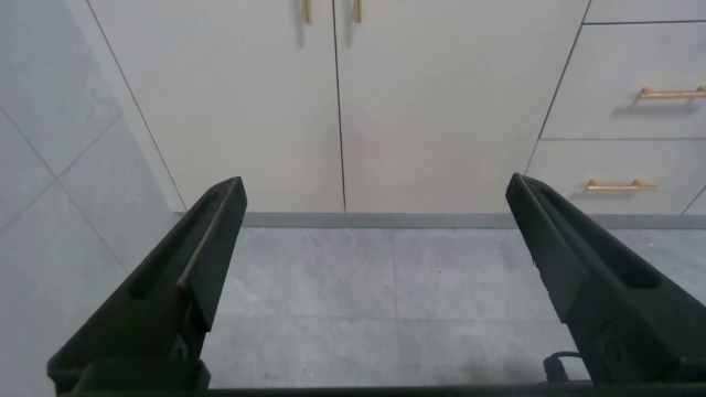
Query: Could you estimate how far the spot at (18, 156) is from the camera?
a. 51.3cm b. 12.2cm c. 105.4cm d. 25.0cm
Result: a
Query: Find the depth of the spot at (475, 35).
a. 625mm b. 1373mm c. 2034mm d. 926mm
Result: a
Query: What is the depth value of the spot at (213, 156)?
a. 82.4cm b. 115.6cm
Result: a
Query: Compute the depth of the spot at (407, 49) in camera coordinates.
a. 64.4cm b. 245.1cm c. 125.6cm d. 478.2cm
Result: a
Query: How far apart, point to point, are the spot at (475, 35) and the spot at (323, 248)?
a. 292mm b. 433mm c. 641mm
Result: c
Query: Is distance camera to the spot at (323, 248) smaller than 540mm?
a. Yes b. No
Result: b
